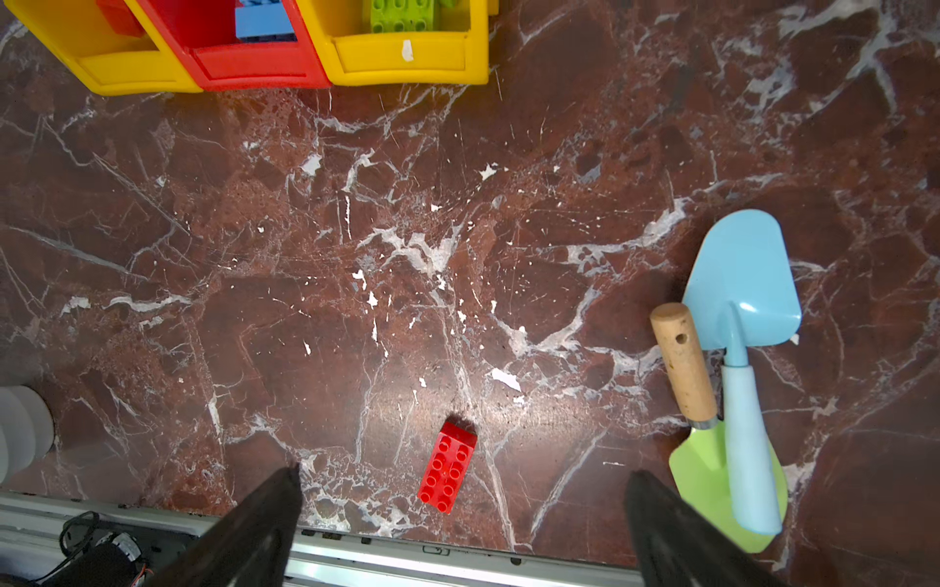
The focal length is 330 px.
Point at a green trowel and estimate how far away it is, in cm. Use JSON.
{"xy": [696, 461], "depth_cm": 24.4}
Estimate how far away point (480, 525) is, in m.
0.30
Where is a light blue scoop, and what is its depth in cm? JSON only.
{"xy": [742, 302], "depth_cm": 22.4}
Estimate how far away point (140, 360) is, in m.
0.37
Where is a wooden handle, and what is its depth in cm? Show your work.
Location: (673, 327)
Opposite edges: (666, 303), (702, 421)
Size in the image = √((702 − 666)² + (421 − 303)²) = 123 px
Actual size ≈ 8.3 cm
Depth = focal length × actual size / size in the image = 330 × 8.3 / 123 = 22.3 cm
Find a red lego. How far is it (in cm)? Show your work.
Location: (455, 445)
Opposite edges: (433, 505), (461, 429)
Size in the image = √((461 − 433)² + (505 − 429)²) = 81 px
Actual size ≈ 6.7 cm
Depth = focal length × actual size / size in the image = 330 × 6.7 / 81 = 27.3 cm
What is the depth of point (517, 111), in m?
0.25
